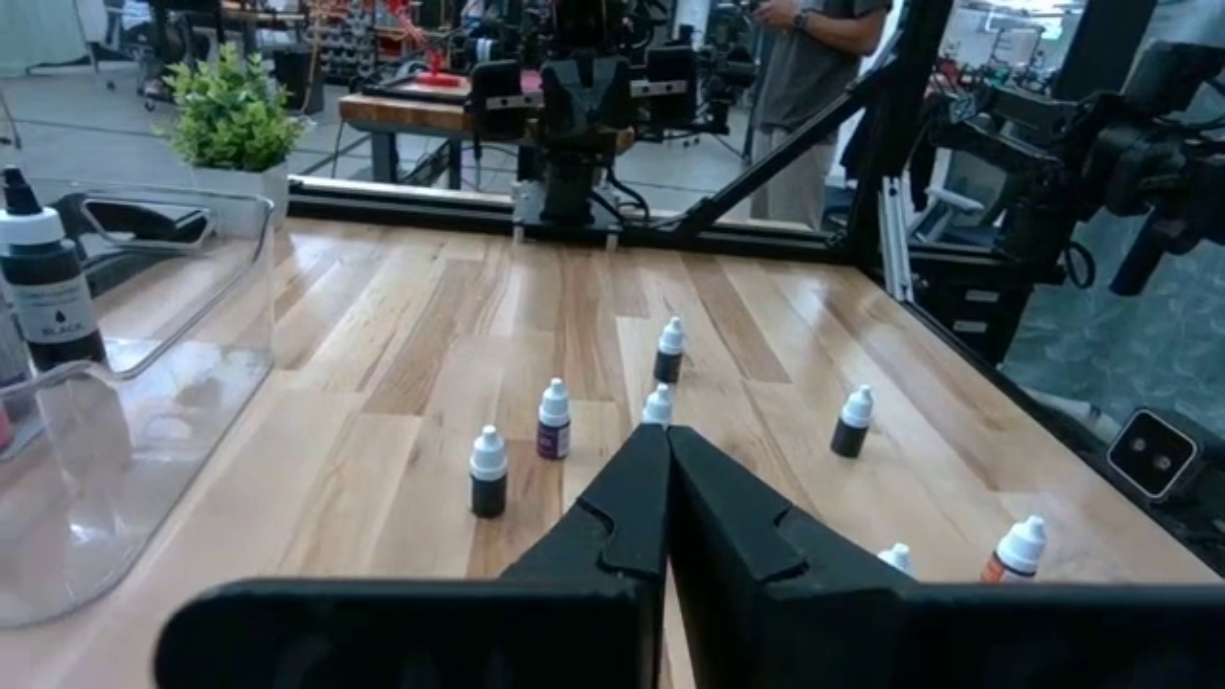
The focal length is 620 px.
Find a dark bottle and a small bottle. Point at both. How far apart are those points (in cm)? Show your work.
Dark bottle: pixel (41, 266), depth ~ 34.9 cm
Small bottle: pixel (556, 400), depth ~ 35.4 cm
Gap across the image ~ 30.3 cm
Depth gap = 35.4 - 34.9 = 0.5 cm
Straight-line distance = sqrt(gap across the image**2 + depth gap**2) = sqrt(30.3**2 + 0.5**2) = 30.3 cm
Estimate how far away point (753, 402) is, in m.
0.448
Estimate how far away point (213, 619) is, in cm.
3.5
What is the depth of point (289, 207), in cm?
69.0
